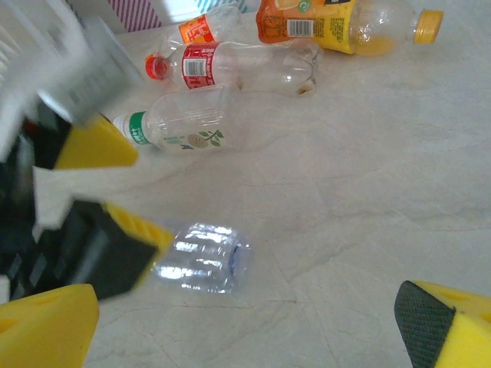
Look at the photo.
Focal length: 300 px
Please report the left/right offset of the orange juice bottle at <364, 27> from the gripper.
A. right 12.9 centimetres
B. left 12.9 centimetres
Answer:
A
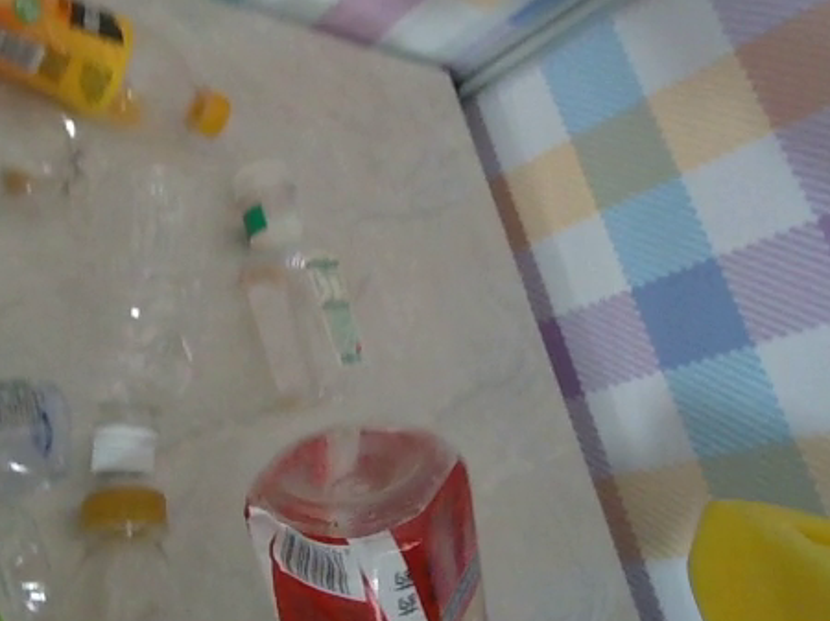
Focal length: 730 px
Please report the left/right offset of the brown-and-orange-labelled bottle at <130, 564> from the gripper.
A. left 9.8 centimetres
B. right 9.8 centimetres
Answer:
A
